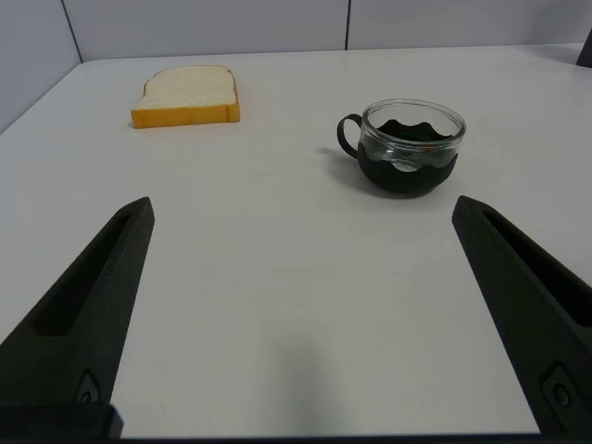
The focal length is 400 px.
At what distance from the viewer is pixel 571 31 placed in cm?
61.7

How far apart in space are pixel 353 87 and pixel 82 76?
376 millimetres

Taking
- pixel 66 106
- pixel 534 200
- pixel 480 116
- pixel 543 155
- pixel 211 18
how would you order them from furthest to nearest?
pixel 211 18 → pixel 66 106 → pixel 480 116 → pixel 543 155 → pixel 534 200

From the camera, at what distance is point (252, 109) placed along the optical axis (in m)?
0.45

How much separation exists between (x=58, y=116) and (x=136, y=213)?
16.63 inches

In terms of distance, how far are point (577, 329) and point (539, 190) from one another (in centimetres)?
28.9

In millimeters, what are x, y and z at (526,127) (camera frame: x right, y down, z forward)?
(232, -95, 410)

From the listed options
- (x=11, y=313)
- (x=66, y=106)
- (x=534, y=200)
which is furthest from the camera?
(x=66, y=106)

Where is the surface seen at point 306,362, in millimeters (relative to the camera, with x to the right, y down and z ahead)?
(5, 73, 205)

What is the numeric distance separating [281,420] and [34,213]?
0.26m

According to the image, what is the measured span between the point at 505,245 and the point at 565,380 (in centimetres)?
3.3

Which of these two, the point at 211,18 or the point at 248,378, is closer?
the point at 248,378

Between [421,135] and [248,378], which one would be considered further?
[421,135]

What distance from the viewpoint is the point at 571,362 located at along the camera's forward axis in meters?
0.07

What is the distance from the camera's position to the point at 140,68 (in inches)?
22.41

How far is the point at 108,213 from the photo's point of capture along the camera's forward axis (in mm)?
304

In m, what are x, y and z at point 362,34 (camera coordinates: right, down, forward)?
(0.099, -0.280, 0.601)

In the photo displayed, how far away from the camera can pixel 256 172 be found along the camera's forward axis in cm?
34.8

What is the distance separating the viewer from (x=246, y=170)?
35.0 centimetres

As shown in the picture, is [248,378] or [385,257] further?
[385,257]

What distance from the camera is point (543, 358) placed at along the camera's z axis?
83 millimetres

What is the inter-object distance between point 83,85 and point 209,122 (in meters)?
0.23

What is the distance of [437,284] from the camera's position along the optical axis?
0.25 meters
